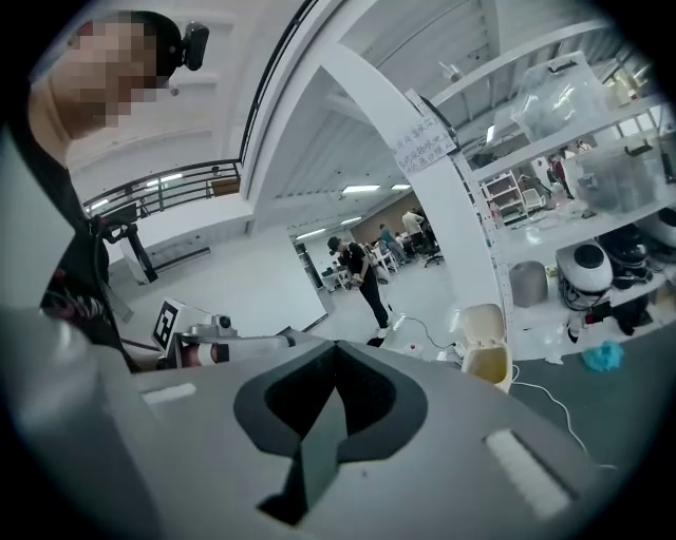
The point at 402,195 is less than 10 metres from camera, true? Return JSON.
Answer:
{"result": true}
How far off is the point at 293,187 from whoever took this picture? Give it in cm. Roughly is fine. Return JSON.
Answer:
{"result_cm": 304}
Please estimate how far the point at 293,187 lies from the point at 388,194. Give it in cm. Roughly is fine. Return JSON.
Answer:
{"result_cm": 369}
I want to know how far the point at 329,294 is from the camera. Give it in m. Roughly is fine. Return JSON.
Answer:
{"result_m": 5.05}
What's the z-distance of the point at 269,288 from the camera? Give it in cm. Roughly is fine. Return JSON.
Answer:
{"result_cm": 396}
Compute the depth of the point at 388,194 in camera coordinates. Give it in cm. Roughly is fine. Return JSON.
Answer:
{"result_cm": 531}
